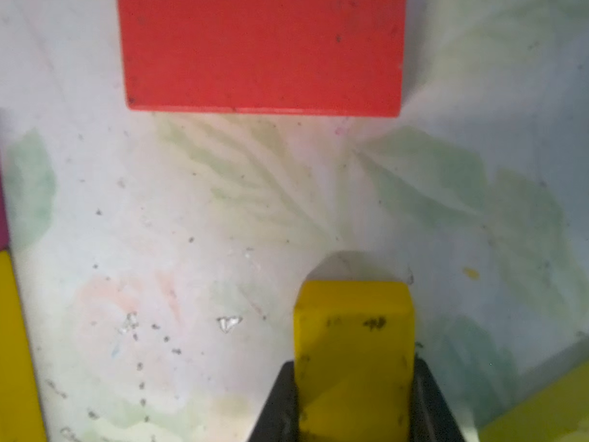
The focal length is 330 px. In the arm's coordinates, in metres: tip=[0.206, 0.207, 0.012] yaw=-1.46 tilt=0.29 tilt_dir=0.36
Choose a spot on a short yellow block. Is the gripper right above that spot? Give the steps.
Short yellow block: at (355, 318)
Spot straight below the gripper: (343, 370)
Offset right in the image ≈ 0.003 m
Offset up in the image ≈ 0.024 m
Image right, in the arm's axes = (cos(yaw), sin(yaw)) = (cos(-1.46), sin(-1.46)) = (0.111, -0.994)
Image up, in the arm's axes = (-sin(yaw), cos(yaw)) = (0.994, 0.111)
Move = offset right * image right + offset up * image up = 0.003 * (0.111, -0.994) + 0.024 * (0.994, 0.111) = (0.024, 0.000) m
New position = tip + move = (0.206, 0.207) + (0.024, 0.000) = (0.230, 0.207) m
Distance to move = sqrt(0.024^2 + 0.000^2) = 0.024 m
Lined up (within 0.02 m)? 0.024 >= 0.02, so no
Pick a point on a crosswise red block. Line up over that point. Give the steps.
Crosswise red block: at (251, 33)
Spot straight below the gripper: (343, 370)
Offset right in the image ≈ -0.019 m
Offset up in the image ≈ 0.084 m
Image right, in the arm's axes = (cos(yaw), sin(yaw)) = (cos(-1.46), sin(-1.46)) = (0.111, -0.994)
Image up, in the arm's axes = (-sin(yaw), cos(yaw)) = (0.994, 0.111)
Move = offset right * image right + offset up * image up = -0.019 * (0.111, -0.994) + 0.084 * (0.994, 0.111) = (0.081, 0.028) m
New position = tip + move = (0.206, 0.207) + (0.081, 0.028) = (0.287, 0.235) m
Distance to move = sqrt(0.081^2 + 0.028^2) = 0.086 m
Lined up to begin with (within 0.02 m)? 0.086 >= 0.02, so no
